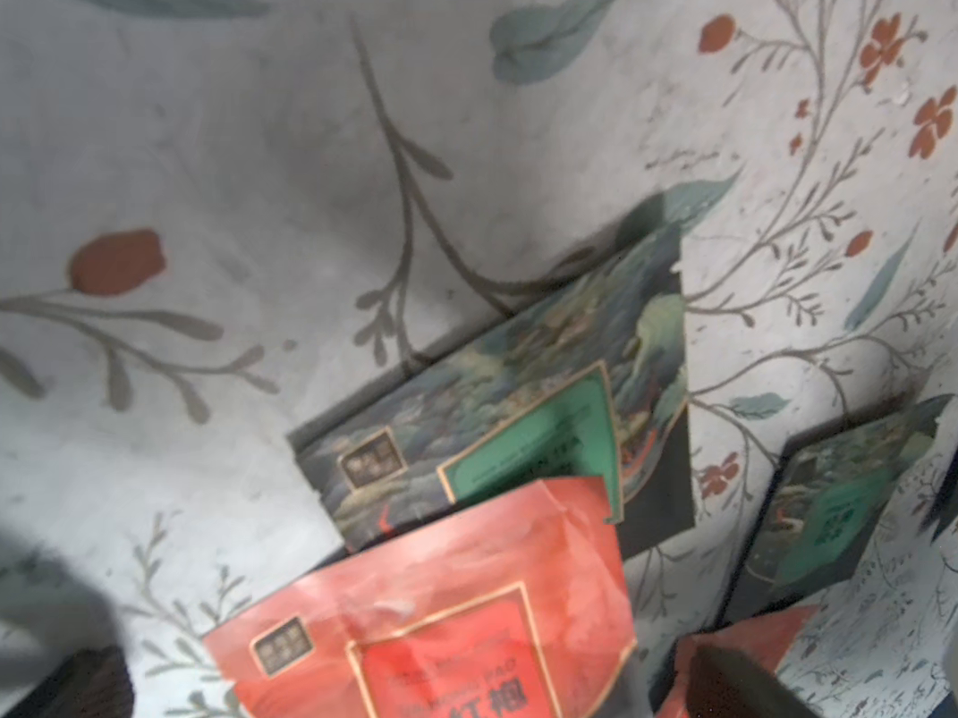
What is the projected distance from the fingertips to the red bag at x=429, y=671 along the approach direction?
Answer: 1.7 centimetres
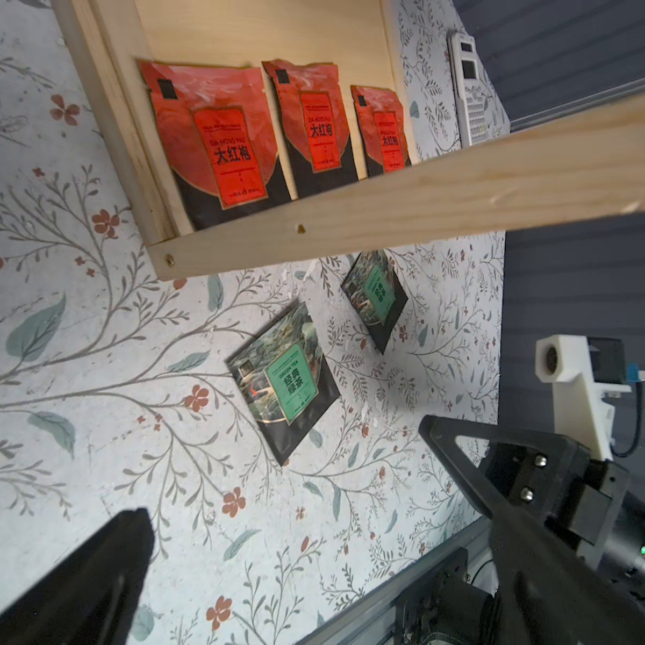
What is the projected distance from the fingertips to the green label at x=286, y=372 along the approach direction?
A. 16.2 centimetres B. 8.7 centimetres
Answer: A.
